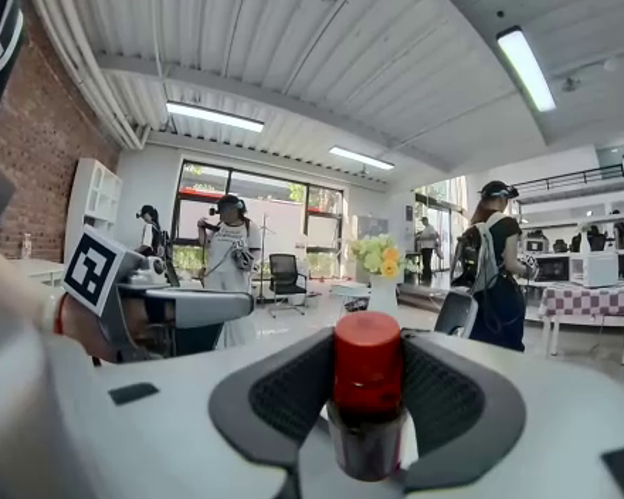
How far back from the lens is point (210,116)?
2.3 meters.
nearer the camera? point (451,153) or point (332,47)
Point (332,47).
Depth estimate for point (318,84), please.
2.0 meters.
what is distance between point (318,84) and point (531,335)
4.0 meters.
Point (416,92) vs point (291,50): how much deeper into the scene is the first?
0.3 meters.
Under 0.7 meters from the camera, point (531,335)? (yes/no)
No.
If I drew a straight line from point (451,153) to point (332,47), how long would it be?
2.8 meters.
